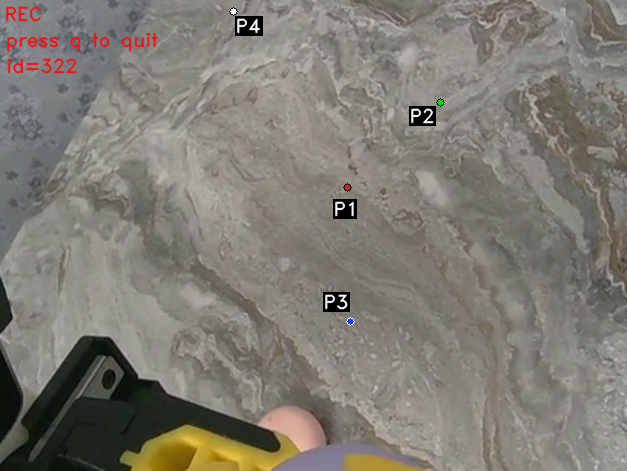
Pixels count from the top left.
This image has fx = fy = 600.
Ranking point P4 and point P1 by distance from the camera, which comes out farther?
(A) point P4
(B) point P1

(A)

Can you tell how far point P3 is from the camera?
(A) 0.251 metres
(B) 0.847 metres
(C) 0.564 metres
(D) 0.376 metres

(D)

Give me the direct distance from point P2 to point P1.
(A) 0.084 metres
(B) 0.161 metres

(A)

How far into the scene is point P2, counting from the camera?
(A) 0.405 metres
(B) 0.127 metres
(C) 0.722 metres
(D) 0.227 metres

(A)

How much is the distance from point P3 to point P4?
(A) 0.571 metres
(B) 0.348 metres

(B)

